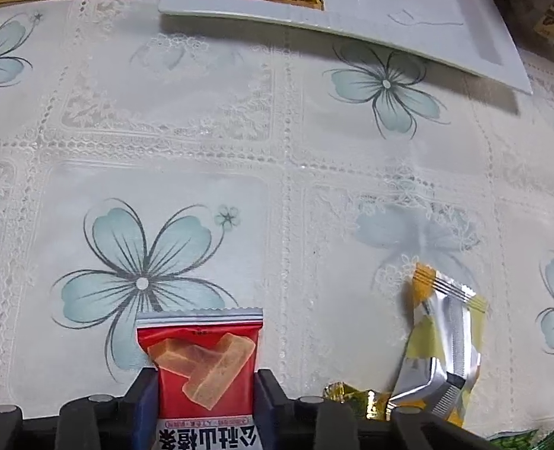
Quick one: depth of the white tray located at (412,24)? Answer: 0.282 metres.
Say how far the point at (136,214) is from the point at (553,379). Answer: 0.239 metres.
How far do you reckon the white tray located at (412,24) is from the point at (263,300)? Answer: 0.224 metres.
Report the depth value at the point at (136,214). Answer: 0.195 metres.
